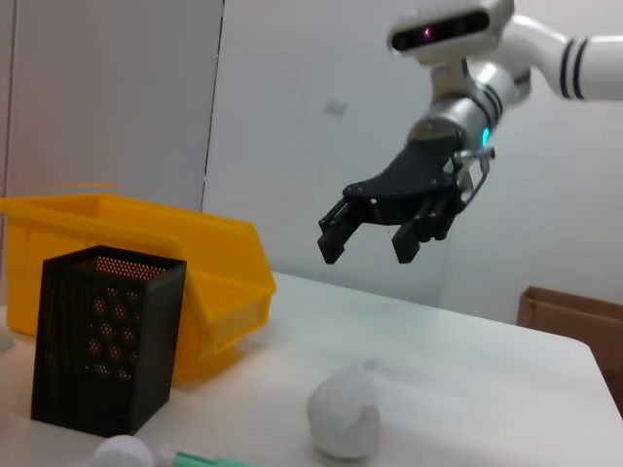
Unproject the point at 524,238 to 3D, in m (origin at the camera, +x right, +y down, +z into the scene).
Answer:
(0.975, 0.012, 2.650)

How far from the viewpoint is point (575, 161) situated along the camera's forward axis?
255.6 cm

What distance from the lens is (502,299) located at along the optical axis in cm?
270.7

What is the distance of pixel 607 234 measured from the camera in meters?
2.576

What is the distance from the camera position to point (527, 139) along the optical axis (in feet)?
8.464

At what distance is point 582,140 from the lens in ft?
8.318

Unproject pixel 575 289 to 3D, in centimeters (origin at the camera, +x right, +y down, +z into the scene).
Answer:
(119.2, 23.5, 263.1)

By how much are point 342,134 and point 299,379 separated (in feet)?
1.545

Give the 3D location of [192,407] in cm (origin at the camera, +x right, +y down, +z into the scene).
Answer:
(-8.6, 13.1, 45.7)

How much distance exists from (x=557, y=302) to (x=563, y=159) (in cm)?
62.1

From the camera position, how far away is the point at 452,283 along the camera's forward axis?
9.034ft

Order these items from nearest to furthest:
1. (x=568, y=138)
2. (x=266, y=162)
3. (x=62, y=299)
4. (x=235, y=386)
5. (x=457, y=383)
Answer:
(x=62, y=299) < (x=235, y=386) < (x=457, y=383) < (x=266, y=162) < (x=568, y=138)

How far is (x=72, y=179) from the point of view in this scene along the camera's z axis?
0.674 meters

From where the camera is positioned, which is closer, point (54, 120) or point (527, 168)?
point (54, 120)

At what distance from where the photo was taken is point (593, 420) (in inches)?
21.39

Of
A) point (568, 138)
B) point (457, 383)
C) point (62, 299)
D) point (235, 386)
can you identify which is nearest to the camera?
point (62, 299)

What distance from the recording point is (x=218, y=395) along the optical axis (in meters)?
0.483

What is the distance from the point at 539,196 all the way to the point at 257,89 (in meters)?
2.007

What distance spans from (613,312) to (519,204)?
0.609 m

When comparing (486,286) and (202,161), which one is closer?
(202,161)

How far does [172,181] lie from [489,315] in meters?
2.172

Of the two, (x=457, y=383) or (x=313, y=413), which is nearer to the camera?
(x=313, y=413)

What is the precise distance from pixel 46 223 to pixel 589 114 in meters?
2.501
